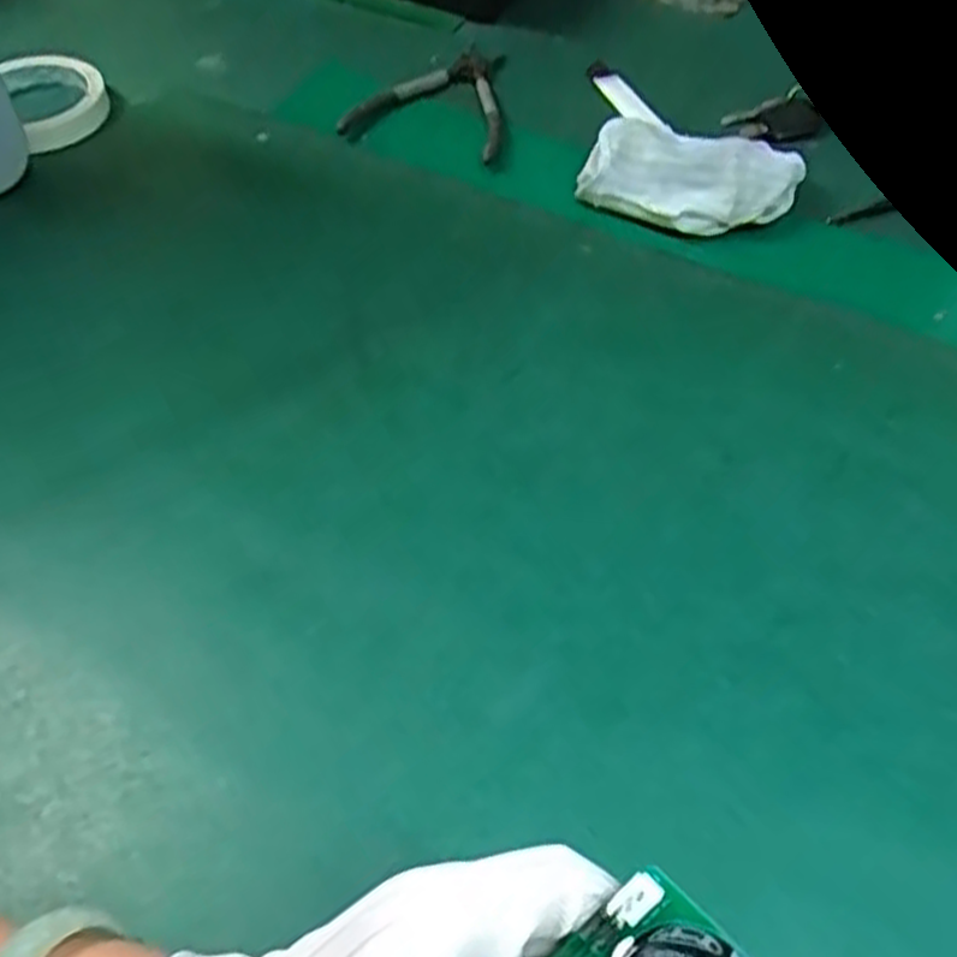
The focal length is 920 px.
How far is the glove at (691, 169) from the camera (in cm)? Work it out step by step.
Edge pixels: (585, 163), (795, 199)
True span across the view ≈ 12.9 cm
Apparent span = sqrt((795 - 585)^2 + (199 - 163)^2) = 213 px
Distance = focal length * true span / apparent span = 920 * 12.9 / 213 = 55.7 cm
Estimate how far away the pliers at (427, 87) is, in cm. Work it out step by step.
Edge pixels: (337, 124), (503, 123)
True span across the view ≈ 11.6 cm
Apparent span = sqrt((503 - 337)^2 + (124 - 123)^2) = 166 px
Distance = focal length * true span / apparent span = 920 * 11.6 / 166 = 64.3 cm
